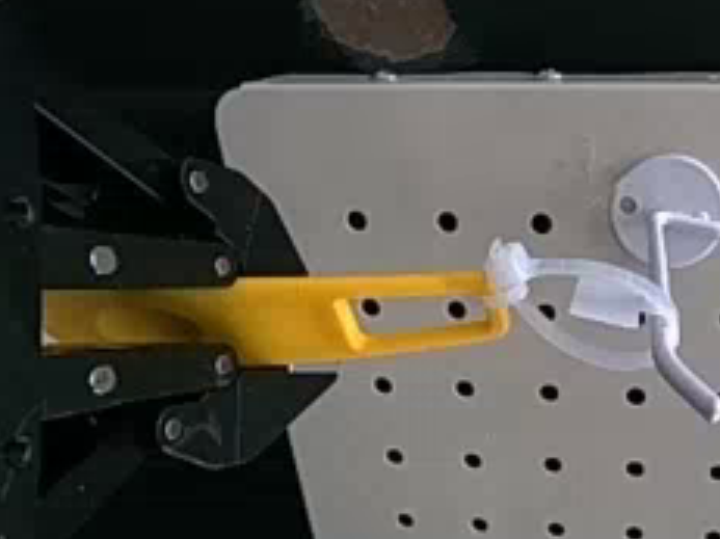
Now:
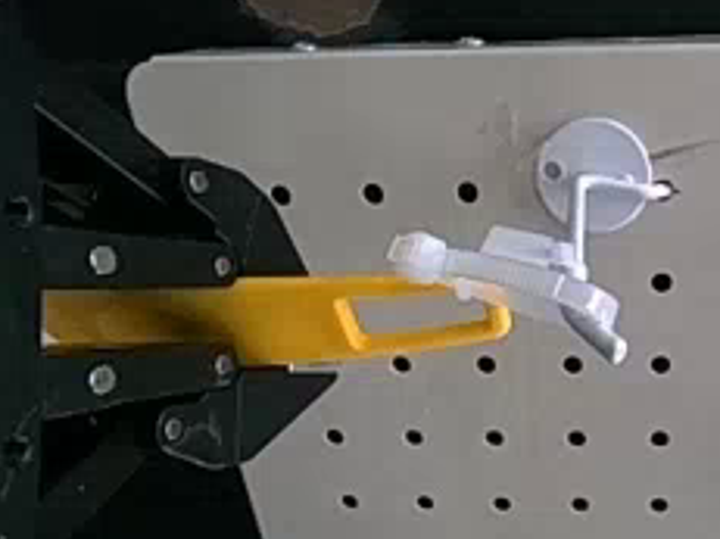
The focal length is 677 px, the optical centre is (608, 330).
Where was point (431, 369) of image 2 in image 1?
[493, 394]
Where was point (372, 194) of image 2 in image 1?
[446, 222]
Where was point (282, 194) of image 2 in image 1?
[358, 219]
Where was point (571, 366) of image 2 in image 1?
[634, 397]
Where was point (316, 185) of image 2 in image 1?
[390, 213]
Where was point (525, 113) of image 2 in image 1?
[603, 148]
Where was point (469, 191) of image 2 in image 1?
[542, 222]
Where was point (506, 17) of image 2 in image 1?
[584, 49]
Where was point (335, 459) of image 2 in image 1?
[393, 478]
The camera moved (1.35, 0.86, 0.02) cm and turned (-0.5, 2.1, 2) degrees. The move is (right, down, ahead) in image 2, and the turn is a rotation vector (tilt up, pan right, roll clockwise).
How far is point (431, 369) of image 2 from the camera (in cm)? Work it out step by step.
Match in image 1: (493, 394)
Lens distortion: small
With the camera's turn undone = (493, 394) rotated by (0.5, -2.1, -2) degrees = (470, 393)
Shift in x = 470 - 431 = 39 px
Pixels from centre = 470 - 608 = -138 px
Depth = (focal length · move right - pixels from centre · move ahead) / shift = (677 · 1.35 - (-138) · 0.02) / 39 = (913.95 - (-2.76)) / 39 = 916.71 / 39 = 23.5 cm
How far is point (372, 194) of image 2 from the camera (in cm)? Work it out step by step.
Match in image 1: (446, 222)
Lens distortion: small
With the camera's turn undone = (446, 222) rotated by (0.5, -2.1, -2) degrees = (415, 221)
Shift in x = 415 - 372 = 43 px
Pixels from centre = 415 - 608 = -193 px
Depth = (focal length · move right - pixels from centre · move ahead) / shift = (677 · 1.35 - (-193) · 0.02) / 43 = (913.95 - (-3.86)) / 43 = 917.81 / 43 = 21.3 cm
